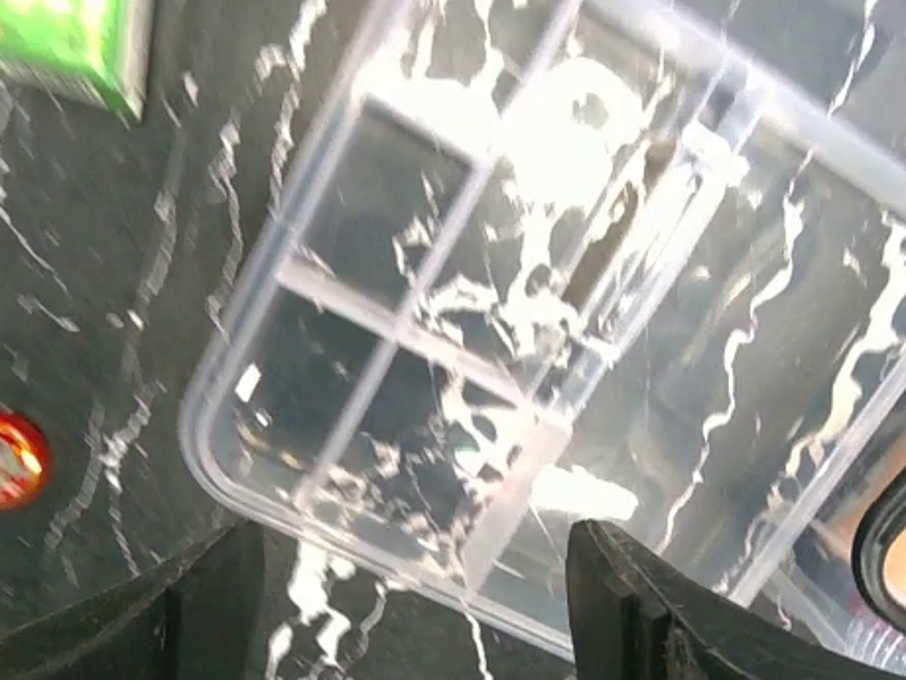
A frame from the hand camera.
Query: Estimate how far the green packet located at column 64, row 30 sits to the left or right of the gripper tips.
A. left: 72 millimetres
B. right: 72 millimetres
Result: A
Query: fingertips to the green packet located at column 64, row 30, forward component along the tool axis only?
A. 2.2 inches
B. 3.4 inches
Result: B
